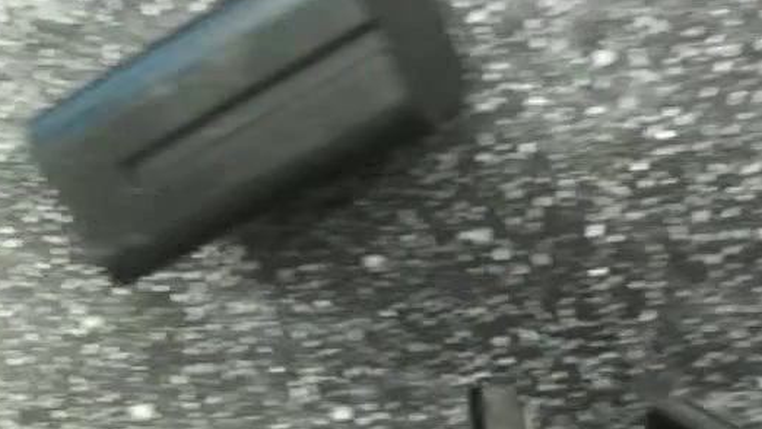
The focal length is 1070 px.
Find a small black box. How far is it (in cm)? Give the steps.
Position in the image: (253, 102)
Edges: (59, 195), (441, 2)
Span in the image = √((441 − 59)² + (195 − 2)²) = 428 px
Actual span ≈ 9.3 cm
Depth = focal length × actual span / span in the image = 1070 × 9.3 / 428 = 23.2 cm
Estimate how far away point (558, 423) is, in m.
0.270
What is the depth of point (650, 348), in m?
0.260
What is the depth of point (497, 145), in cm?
25.0
